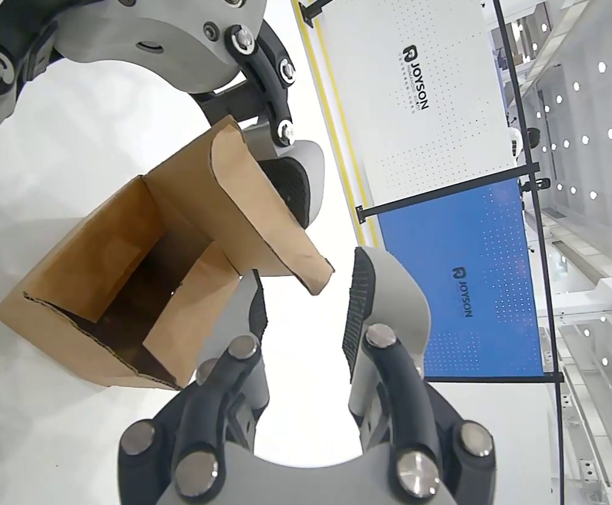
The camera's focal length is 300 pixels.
### What's the camera's distance to pixel 605,268? (in m) Digits only.
4.4

### Estimate the true distance between pixel 605,268 and pixel 584,314. (in m) Digits only.
1.1

### Which sits further from the lens, pixel 441,239 or pixel 604,129?
pixel 604,129

### depth from camera for pixel 518,472
(in m) Digits only.
2.2

### Less than 12 m between the lens and pixel 548,119? (Y/N)
Y.

### Find the distance between pixel 584,314 and the camera. (in m) Digits only.
4.0

### What's the length of the vector from pixel 441,239 to pixel 518,472? (in m) Digits only.
2.0

